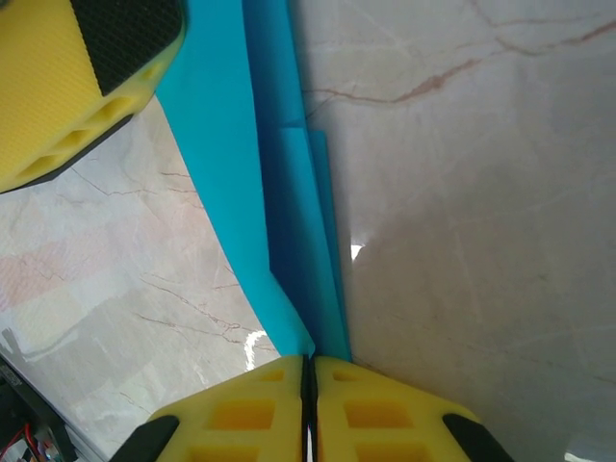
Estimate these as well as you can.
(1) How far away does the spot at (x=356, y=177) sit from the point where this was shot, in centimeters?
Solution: 6.8 cm.
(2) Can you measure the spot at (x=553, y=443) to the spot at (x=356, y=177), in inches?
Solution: My estimate is 2.2 in.
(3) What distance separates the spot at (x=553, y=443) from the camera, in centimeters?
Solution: It's 6.4 cm away.
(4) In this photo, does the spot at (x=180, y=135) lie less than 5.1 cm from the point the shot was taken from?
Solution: no
